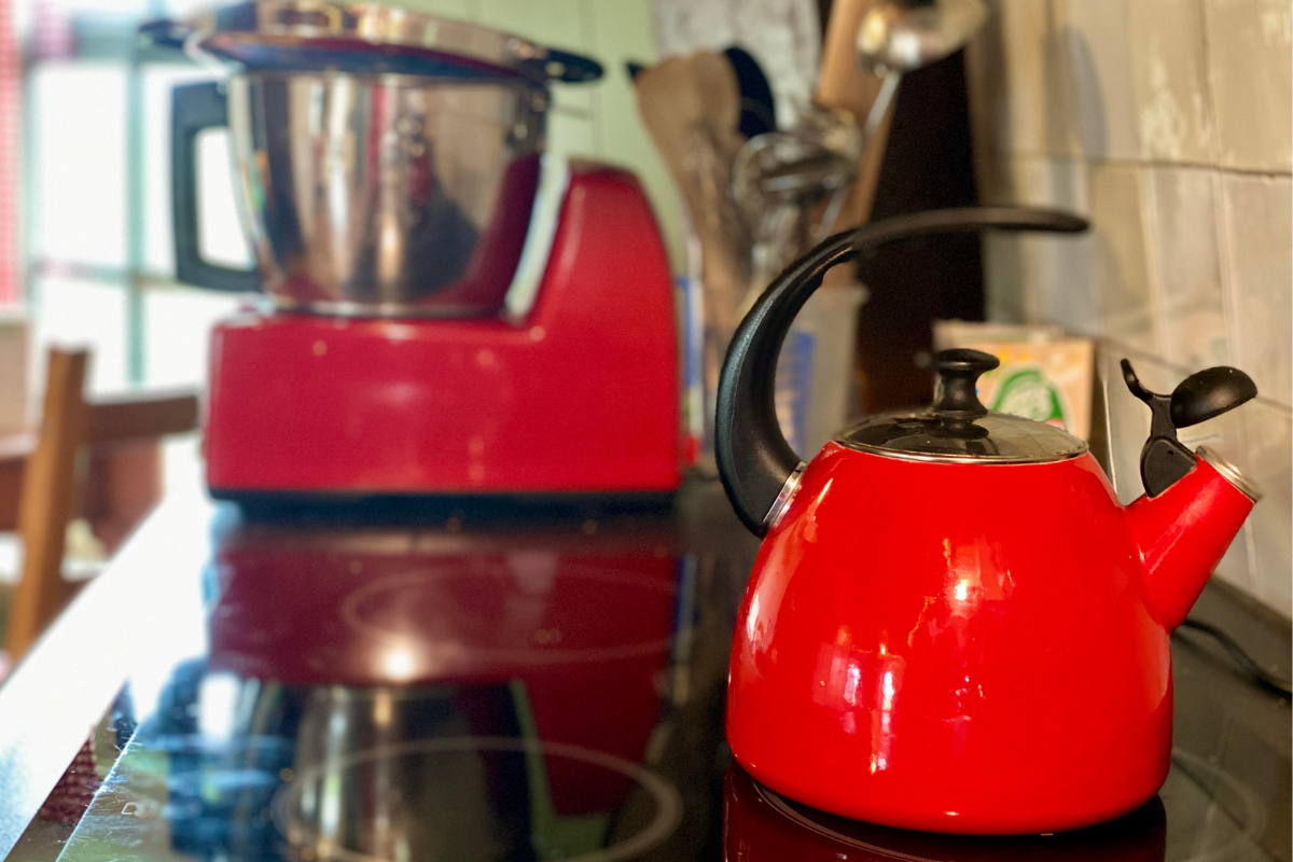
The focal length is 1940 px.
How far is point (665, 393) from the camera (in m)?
1.306
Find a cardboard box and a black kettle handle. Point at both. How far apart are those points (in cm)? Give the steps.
Cardboard box: at (1030, 371), depth ≈ 109.6 cm
Black kettle handle: at (770, 323), depth ≈ 79.7 cm
Difference across the image ≈ 16.6 cm
Depth difference = 109.6 - 79.7 = 29.9 cm
Total distance = √(difference across the image² + depth difference²) = √(16.6² + 29.9²) = 34.2 cm
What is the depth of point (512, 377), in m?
1.282
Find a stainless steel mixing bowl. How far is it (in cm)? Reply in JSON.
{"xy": [370, 188], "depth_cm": 125.5}
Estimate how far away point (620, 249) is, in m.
1.317
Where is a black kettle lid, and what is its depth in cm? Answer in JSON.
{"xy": [962, 426], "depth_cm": 77.7}
